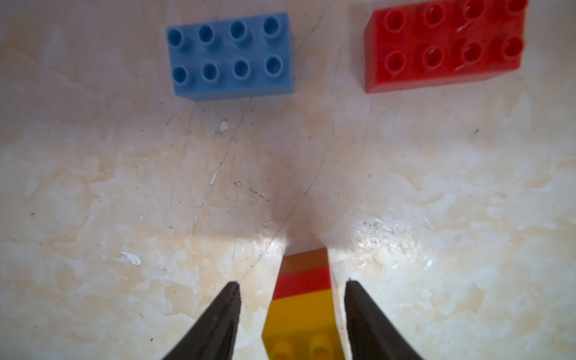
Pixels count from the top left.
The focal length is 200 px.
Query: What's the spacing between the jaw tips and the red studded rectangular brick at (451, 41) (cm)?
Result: It's 13.1 cm.
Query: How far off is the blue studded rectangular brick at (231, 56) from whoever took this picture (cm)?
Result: The blue studded rectangular brick at (231, 56) sits about 10.2 cm away.
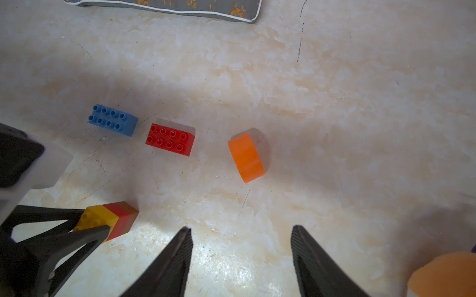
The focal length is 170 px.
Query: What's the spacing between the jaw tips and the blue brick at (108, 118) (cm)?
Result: It's 28.6 cm.
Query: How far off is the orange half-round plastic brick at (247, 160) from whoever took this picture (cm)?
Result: The orange half-round plastic brick at (247, 160) sits about 22.0 cm away.
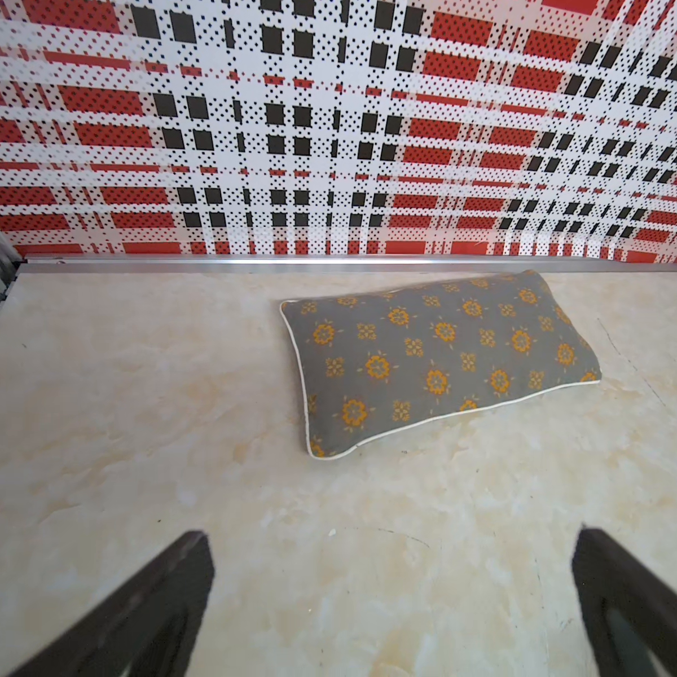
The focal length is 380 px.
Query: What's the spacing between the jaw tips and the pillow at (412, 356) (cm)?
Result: It's 29.8 cm.
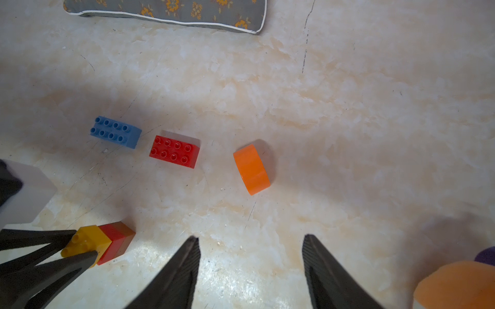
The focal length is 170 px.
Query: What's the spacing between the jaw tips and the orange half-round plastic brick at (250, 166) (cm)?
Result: It's 13.8 cm.
